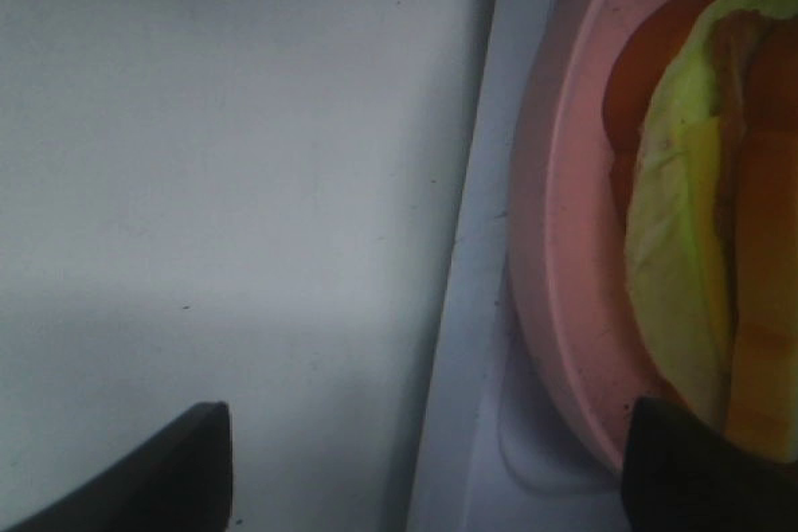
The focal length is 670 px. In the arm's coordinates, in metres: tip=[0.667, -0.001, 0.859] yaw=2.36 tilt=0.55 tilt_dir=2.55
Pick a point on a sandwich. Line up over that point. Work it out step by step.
Sandwich: pixel (724, 222)
Going straight down, the gripper lands at: (241, 296)
Error right in the image ≈ 0.125 m
Error up in the image ≈ 0.025 m
Image right, in the arm's axes = (cos(yaw), sin(yaw)) = (cos(2.36), sin(2.36)) = (-0.710, 0.704)
Image up, in the arm's axes = (-sin(yaw), cos(yaw)) = (-0.704, -0.710)
Move = error right · image right + error up · image up = 0.125 · (-0.710, 0.704) + 0.025 · (-0.704, -0.710) = (-0.106, 0.070) m
New position = tip + move = (0.667, -0.001) + (-0.106, 0.070) = (0.561, 0.069) m
Distance to move = √((-0.106)² + 0.070²) = 0.127 m
Lined up before moving (within 0.02 m)? 0.127 ≥ 0.02, so no
